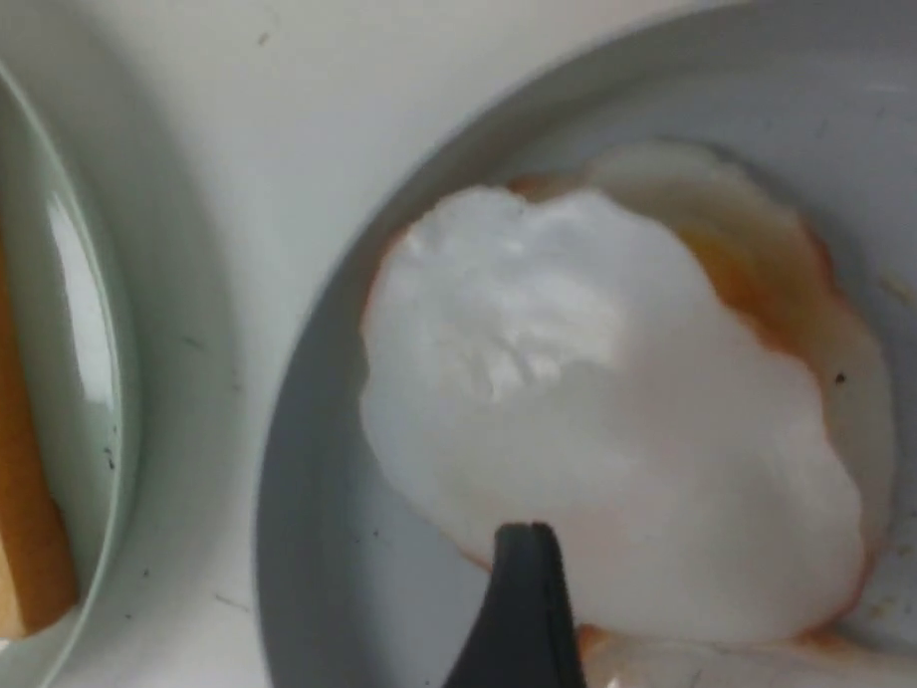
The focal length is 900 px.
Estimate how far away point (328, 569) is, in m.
0.189
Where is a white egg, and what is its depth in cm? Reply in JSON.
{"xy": [627, 394], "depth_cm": 14.1}
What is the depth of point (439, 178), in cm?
16.4
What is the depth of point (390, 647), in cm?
18.9
